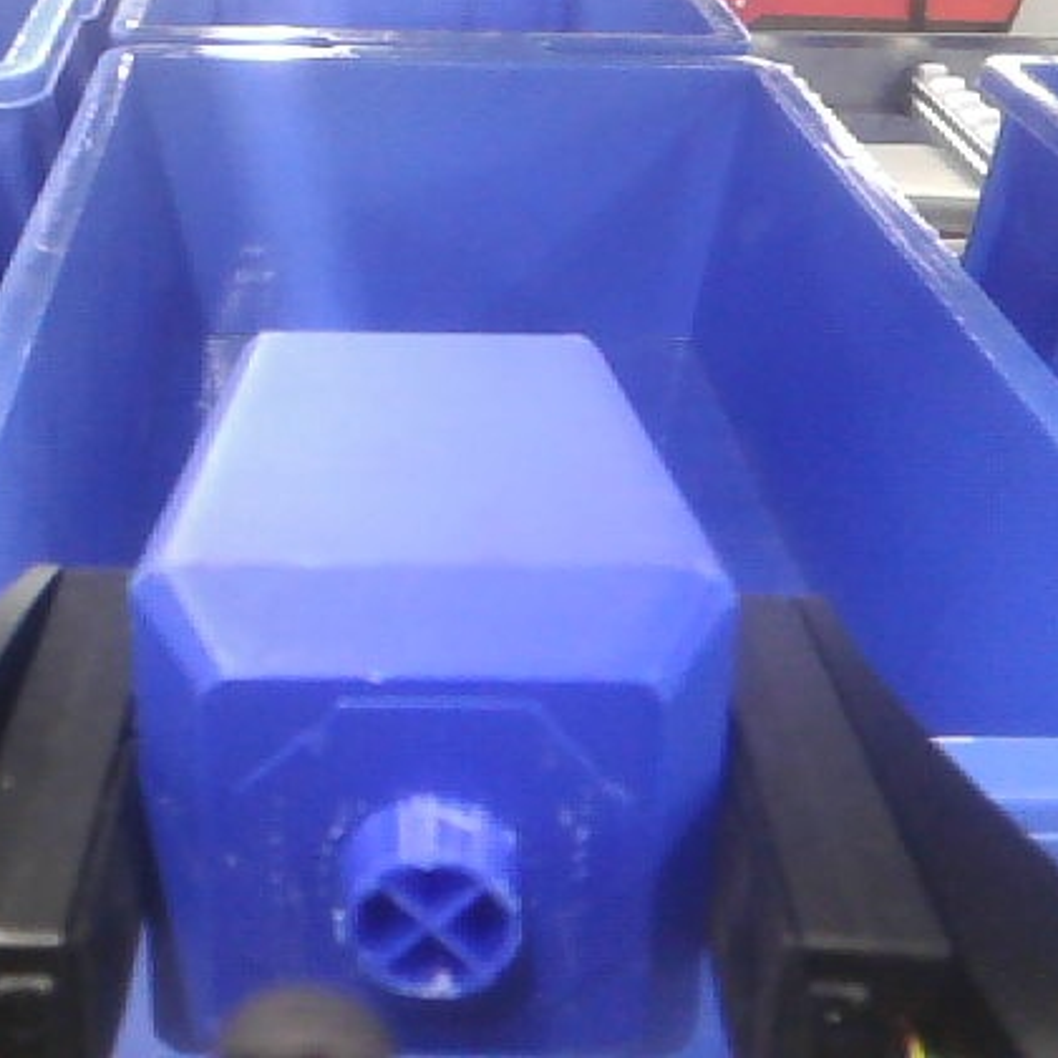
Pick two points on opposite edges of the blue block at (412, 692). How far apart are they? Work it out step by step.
Physical span ≈ 4.1 cm
Edge pixels: (138, 688), (730, 697)
Span in pixels = √((730 - 138)² + (697 - 688)²) = 592 px
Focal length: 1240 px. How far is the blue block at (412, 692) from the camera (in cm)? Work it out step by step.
Depth = focal length × physical span / span in pixels = 1240 × 4.1 / 592 = 8.6 cm
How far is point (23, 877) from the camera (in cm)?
7.7
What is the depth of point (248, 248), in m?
0.687
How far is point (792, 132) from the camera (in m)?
0.595
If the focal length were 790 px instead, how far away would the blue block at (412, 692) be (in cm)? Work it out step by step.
Depth = focal length × physical span / span in pixels = 790 × 4.1 / 592 = 5.5 cm
